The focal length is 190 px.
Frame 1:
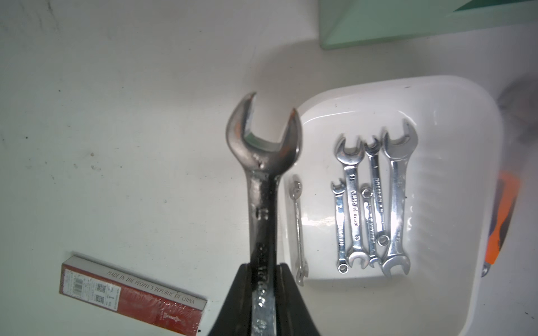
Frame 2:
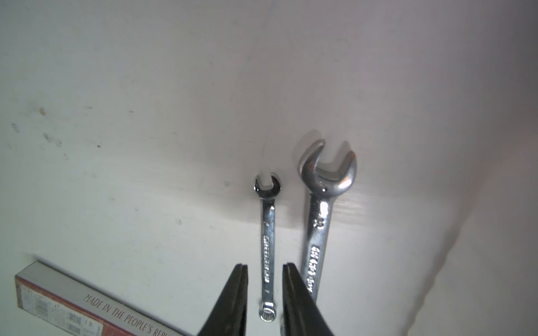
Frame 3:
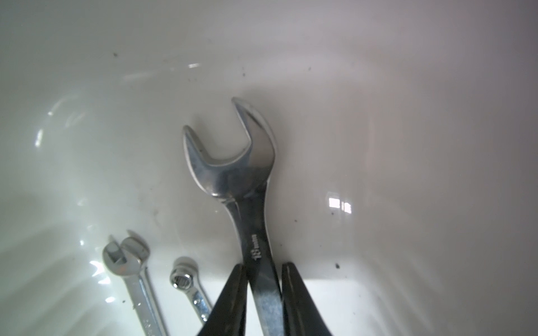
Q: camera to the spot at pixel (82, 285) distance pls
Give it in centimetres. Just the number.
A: 9.5
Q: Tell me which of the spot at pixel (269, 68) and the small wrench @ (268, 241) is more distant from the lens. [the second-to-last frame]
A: small wrench @ (268, 241)
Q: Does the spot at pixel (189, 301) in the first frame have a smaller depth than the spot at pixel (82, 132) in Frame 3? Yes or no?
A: No.
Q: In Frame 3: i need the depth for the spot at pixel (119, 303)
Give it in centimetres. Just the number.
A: 9.8
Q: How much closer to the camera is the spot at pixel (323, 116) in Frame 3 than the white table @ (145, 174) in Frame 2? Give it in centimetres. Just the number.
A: 5.0
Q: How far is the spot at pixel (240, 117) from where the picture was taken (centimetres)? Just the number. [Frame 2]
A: 9.2
